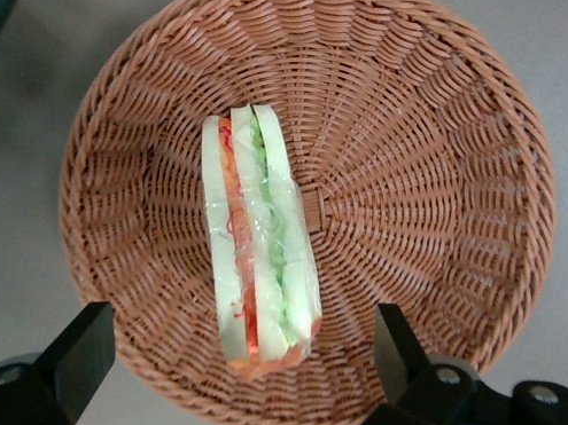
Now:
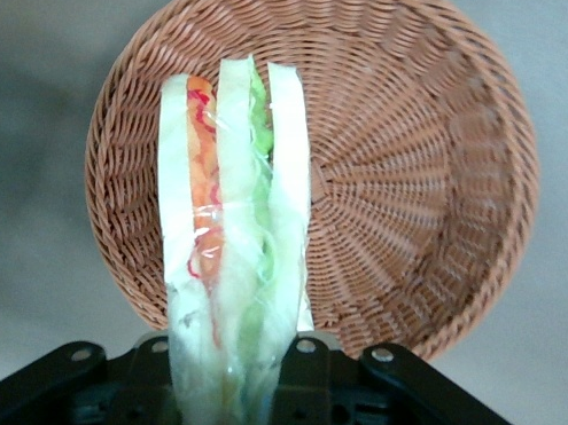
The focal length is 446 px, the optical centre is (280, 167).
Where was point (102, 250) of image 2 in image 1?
[64, 229]
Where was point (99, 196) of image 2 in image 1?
[77, 169]
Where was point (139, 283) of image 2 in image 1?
[95, 275]
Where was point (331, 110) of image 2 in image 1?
[349, 142]
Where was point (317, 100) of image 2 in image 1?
[338, 128]
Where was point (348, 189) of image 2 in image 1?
[346, 229]
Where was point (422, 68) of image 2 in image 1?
[456, 124]
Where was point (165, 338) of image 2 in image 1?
on the gripper
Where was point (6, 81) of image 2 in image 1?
[3, 16]
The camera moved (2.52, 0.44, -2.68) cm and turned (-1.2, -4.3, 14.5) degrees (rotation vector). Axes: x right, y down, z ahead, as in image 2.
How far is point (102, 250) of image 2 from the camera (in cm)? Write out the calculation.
In image 1: (64, 229)
Lens distortion: small
Without the rotation = (64, 229) rotated by (1.2, 4.3, -14.5) degrees = (125, 264)
Shift in x = 125 - 102 = 23 px
Pixels from centre = 125 - 280 = -155 px
Depth = (focal length × move right - pixels from centre × move ahead) / shift = (446 × 2.52 - (-155) × (-2.68)) / 23 = (1123.92 - 415.4) / 23 = 708.52 / 23 = 30.8 cm
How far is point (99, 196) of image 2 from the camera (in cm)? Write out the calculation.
In image 1: (77, 169)
Lens distortion: small
Without the rotation = (77, 169) rotated by (1.2, 4.3, -14.5) degrees = (122, 205)
Shift in x = 122 - 99 = 23 px
Pixels from centre = 122 - 280 = -158 px
Depth = (focal length × move right - pixels from centre × move ahead) / shift = (446 × 2.52 - (-158) × (-2.68)) / 23 = (1123.92 - 423.44) / 23 = 700.48 / 23 = 30.5 cm
